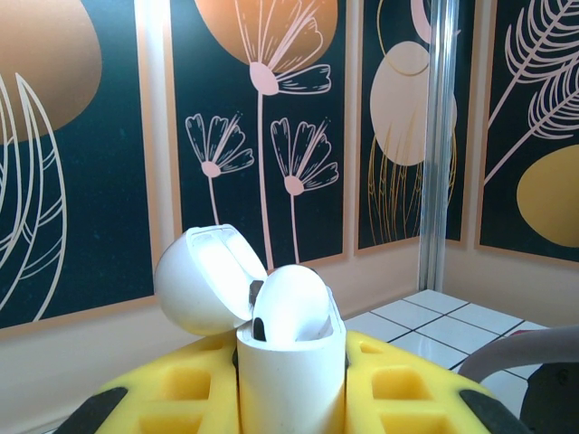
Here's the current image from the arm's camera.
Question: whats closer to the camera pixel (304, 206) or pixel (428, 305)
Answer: Pixel (304, 206)

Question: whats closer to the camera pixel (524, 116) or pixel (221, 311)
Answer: Pixel (221, 311)

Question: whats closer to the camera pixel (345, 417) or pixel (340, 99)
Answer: Pixel (345, 417)

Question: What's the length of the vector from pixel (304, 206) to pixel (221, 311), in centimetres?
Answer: 54.5 centimetres

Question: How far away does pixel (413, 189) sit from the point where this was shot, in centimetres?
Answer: 79.4 centimetres

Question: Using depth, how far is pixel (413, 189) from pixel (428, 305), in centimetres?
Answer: 25.2 centimetres

